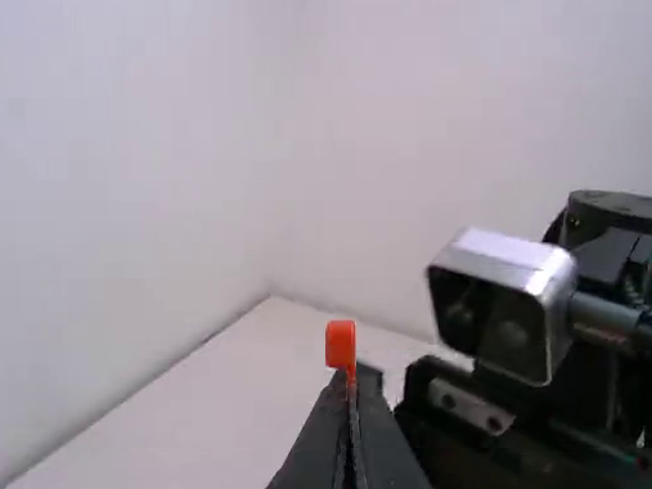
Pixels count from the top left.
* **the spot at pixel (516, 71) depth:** 82.3 centimetres
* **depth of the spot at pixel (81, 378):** 63.1 centimetres
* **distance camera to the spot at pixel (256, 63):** 84.3 centimetres
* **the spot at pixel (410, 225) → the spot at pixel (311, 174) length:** 22.0 centimetres
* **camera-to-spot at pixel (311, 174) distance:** 99.7 centimetres
